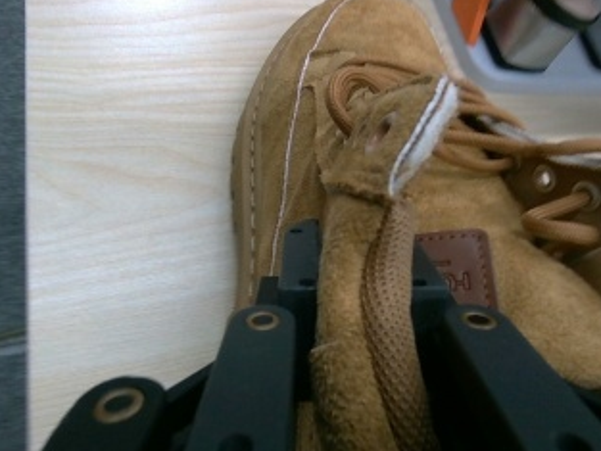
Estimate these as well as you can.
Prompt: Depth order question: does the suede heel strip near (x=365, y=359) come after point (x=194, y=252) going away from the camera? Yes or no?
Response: No

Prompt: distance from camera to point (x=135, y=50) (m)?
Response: Approx. 0.227 metres

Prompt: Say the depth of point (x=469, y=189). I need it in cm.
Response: Approx. 14.8 centimetres

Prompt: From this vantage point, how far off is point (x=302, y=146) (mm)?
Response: Approx. 161 millimetres

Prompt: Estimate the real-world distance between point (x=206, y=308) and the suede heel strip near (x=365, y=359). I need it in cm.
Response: Approx. 13.0 centimetres

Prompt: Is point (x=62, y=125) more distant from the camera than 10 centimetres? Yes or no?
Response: Yes

